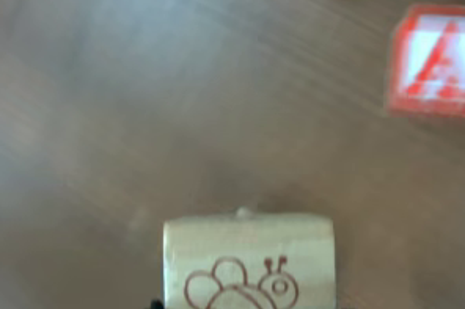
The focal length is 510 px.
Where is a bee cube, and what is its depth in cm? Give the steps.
Pixel: (248, 265)
Edge pixels: (165, 303), (335, 303)
Size in pixels = 335 - 165 = 170 px
True size ≈ 3.0 cm
Distance = focal length · true size / size in pixels = 510 · 3.0 / 170 = 9.0 cm
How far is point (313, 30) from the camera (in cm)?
20.5
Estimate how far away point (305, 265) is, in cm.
8.8
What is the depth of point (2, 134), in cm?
25.5
